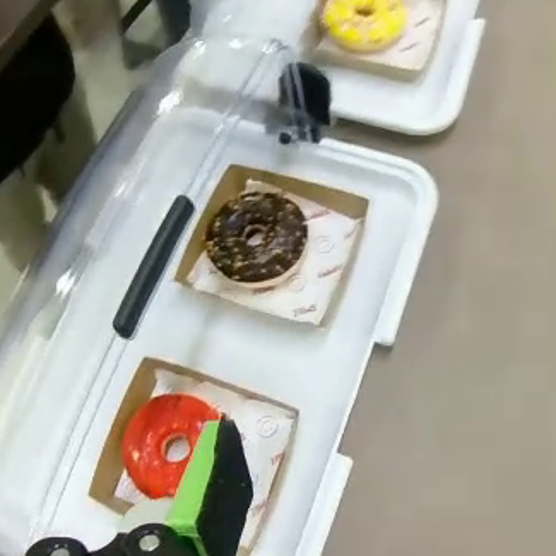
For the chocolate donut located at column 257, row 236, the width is 9.2 cm.
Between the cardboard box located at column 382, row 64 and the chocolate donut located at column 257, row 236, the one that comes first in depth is the chocolate donut.
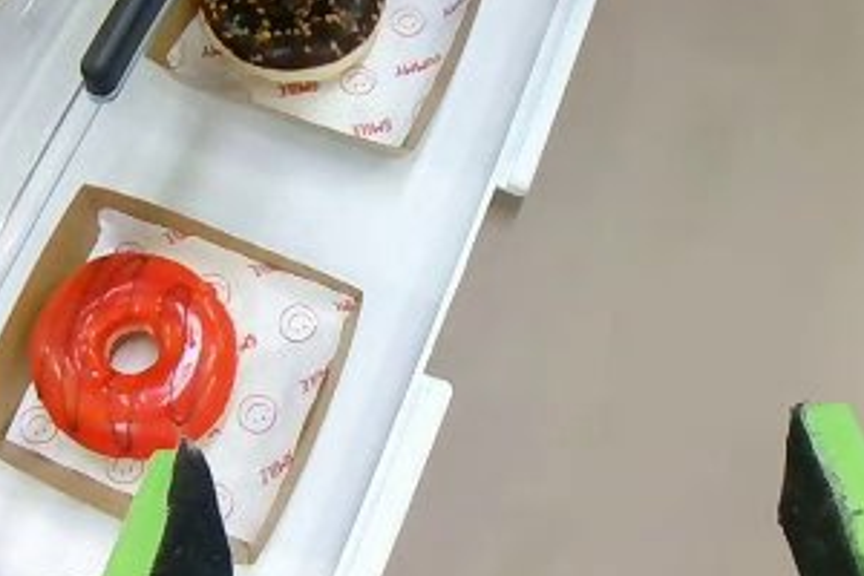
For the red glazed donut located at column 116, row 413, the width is 8.8 cm.
